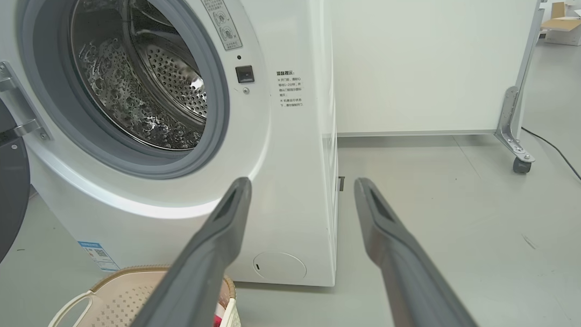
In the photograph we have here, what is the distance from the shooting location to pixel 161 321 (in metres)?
0.054

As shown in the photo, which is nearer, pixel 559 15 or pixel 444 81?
pixel 444 81

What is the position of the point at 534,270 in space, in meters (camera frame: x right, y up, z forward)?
(0.527, -0.230, 0.525)

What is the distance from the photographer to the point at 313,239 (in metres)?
0.473

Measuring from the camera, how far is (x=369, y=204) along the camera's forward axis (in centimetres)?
9.5

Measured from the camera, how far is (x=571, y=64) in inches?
67.36

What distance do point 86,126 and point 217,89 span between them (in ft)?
0.932

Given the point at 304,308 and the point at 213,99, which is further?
the point at 304,308

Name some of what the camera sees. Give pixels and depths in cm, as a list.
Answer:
- cardboard box [562,27]: 220.5 cm

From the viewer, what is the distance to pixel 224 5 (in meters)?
0.319

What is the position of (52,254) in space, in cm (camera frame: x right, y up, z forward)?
(-73.2, -27.6, 76.7)

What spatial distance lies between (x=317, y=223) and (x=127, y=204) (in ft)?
1.196

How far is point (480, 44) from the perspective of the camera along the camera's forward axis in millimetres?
791

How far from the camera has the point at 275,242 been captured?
0.490 m

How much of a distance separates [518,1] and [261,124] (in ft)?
2.776

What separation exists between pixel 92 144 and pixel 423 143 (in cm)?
107.9

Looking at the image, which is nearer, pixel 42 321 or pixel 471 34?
pixel 42 321

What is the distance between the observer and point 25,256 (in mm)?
769
